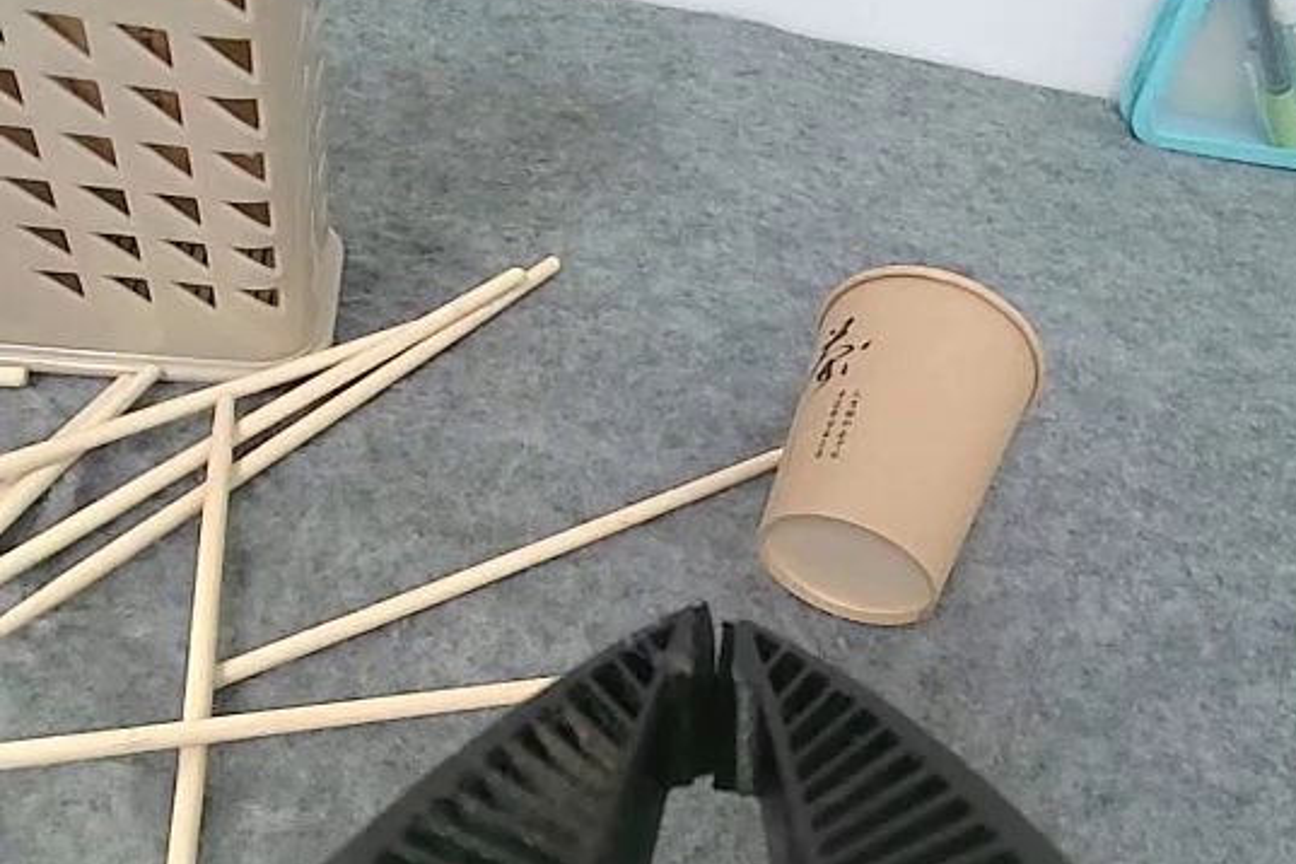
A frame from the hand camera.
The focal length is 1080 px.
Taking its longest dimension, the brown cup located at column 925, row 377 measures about 0.108 meters.
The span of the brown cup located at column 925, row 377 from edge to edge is 0.060 meters.
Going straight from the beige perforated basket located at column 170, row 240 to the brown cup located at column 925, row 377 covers 0.203 meters.
